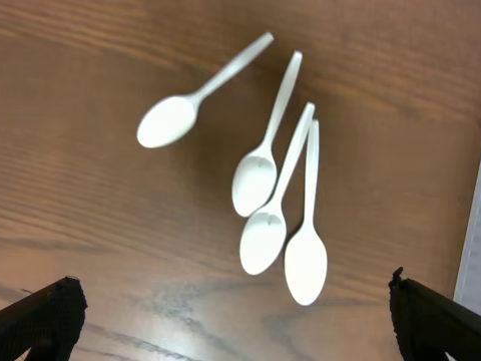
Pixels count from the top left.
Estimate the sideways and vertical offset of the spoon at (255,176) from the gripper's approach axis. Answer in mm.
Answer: Right by 20 mm / down by 57 mm
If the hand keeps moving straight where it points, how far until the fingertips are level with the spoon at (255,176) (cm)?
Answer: About 20.1 cm
